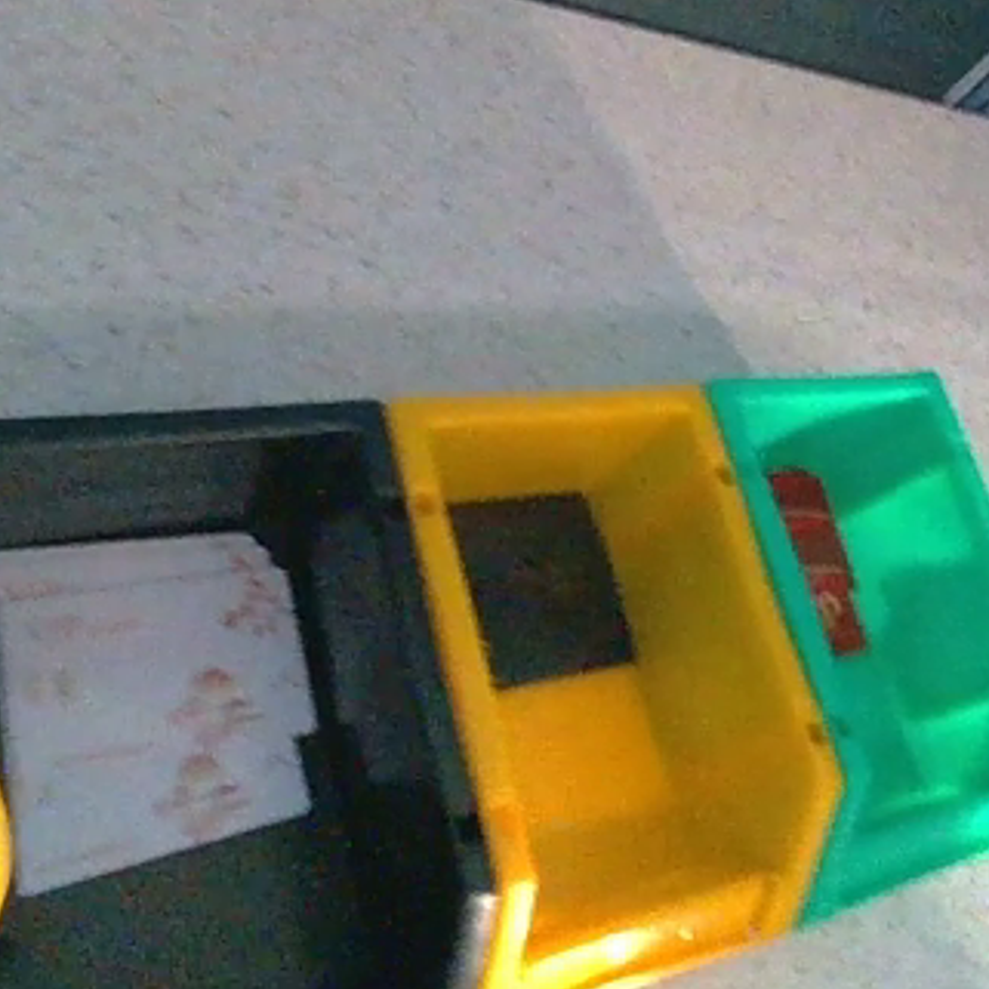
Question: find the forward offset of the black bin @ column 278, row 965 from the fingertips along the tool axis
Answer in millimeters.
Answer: About 157 millimeters

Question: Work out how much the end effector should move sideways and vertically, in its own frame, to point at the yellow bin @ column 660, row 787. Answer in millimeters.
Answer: Right by 24 millimeters, then down by 250 millimeters

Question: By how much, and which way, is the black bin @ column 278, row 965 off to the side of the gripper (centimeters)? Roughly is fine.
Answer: Left by 9 centimeters

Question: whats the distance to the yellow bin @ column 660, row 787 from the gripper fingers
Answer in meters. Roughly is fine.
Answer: About 0.35 meters

